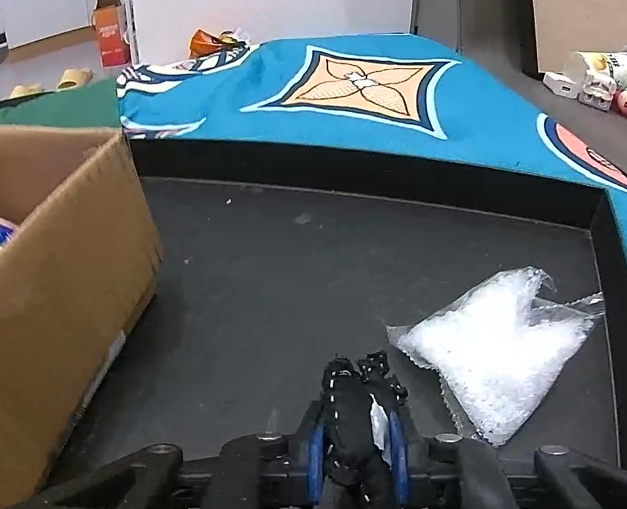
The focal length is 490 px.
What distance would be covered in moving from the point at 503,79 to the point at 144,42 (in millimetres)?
1157

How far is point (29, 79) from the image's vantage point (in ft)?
6.271

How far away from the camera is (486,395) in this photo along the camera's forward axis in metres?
0.187

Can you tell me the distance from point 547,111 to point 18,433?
591mm

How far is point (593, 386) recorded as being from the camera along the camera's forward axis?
8.05 inches

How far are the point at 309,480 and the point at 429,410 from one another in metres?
0.127

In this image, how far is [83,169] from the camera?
0.184 m

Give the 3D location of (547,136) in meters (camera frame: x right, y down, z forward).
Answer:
(0.200, -0.106, 0.386)

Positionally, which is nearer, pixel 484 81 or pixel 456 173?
pixel 456 173

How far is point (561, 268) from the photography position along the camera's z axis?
0.870 ft

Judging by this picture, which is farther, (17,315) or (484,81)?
(484,81)

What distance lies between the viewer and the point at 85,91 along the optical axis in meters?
0.530

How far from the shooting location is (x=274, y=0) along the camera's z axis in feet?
4.537

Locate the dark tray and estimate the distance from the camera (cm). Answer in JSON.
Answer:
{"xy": [280, 270], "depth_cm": 27.6}

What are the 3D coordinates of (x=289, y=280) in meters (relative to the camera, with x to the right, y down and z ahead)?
(-0.013, 0.014, 0.269)

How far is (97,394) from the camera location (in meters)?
0.218

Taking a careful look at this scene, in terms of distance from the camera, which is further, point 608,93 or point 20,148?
point 608,93

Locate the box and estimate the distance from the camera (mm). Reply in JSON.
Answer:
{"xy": [15, 290], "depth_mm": 152}

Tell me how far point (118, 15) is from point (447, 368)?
207.3cm
